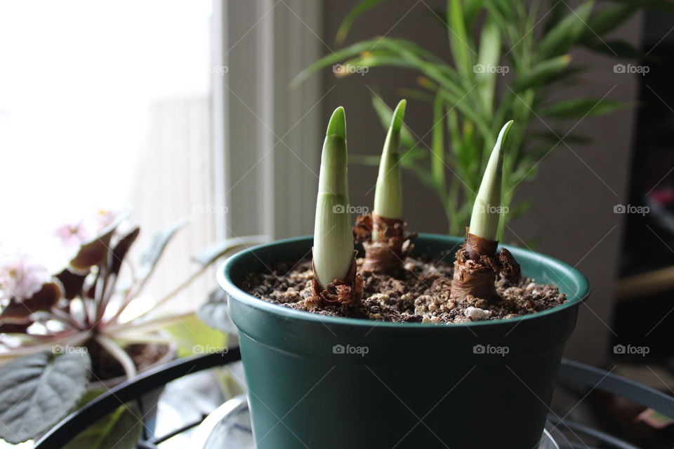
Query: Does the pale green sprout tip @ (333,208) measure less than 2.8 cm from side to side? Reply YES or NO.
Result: YES
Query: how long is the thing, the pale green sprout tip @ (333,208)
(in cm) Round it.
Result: I'd say 7 cm.
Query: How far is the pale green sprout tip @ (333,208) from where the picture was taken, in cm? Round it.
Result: It's 32 cm away.
